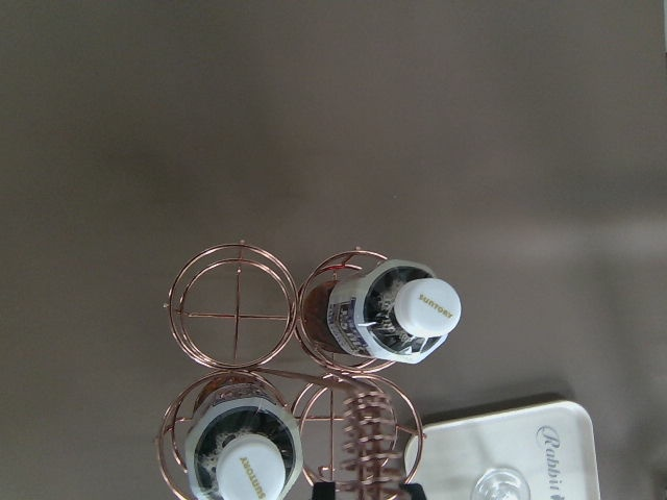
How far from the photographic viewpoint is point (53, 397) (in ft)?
1.547

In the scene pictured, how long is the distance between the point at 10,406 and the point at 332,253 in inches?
13.69

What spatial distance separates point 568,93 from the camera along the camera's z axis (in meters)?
0.560

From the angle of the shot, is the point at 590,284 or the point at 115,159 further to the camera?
the point at 590,284

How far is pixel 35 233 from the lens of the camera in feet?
1.542

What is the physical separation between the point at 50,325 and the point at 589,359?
0.581 m

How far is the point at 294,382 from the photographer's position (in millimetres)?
501

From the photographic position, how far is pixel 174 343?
1.608 ft

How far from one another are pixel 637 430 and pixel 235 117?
0.586 metres

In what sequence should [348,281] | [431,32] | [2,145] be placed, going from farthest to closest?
[431,32] → [2,145] → [348,281]

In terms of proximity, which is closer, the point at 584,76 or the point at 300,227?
the point at 300,227

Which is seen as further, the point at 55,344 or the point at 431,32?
the point at 431,32

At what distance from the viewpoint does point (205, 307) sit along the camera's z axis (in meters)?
0.490

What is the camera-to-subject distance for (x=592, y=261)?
1.851 feet

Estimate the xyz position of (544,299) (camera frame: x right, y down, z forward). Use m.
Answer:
(0.241, 0.053, 0.554)

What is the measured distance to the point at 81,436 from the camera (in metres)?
0.475

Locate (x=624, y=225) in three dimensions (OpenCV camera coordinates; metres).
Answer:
(0.343, -0.032, 0.571)

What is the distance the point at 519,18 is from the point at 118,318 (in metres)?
0.544

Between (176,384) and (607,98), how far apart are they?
0.579 meters

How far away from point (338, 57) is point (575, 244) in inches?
13.47

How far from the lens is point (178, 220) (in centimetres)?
49.1

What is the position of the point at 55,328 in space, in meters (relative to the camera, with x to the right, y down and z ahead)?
(-0.271, 0.074, 0.472)

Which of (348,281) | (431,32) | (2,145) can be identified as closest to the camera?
(348,281)
